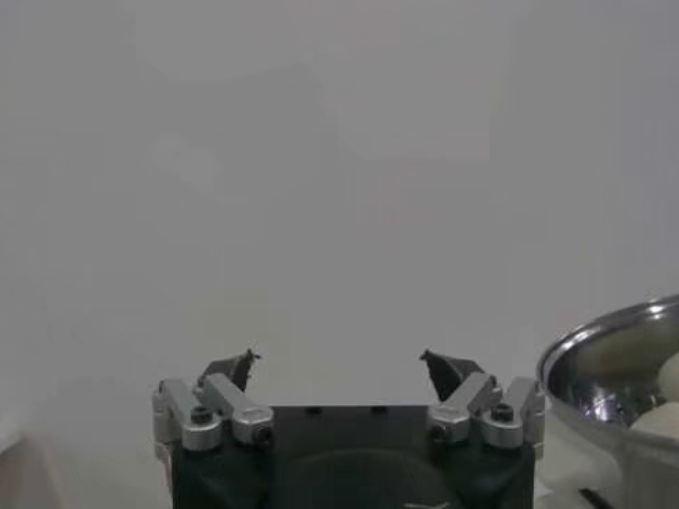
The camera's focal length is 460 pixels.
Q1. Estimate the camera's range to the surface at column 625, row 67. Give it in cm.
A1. 58.3 cm

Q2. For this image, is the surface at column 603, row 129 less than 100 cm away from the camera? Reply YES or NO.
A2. YES

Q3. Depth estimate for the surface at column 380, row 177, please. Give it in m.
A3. 0.590 m

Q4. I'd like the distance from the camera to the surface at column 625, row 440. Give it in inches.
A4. 11.2 in

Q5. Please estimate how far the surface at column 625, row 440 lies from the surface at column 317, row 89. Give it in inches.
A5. 18.9 in

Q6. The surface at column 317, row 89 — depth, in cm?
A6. 57.5 cm

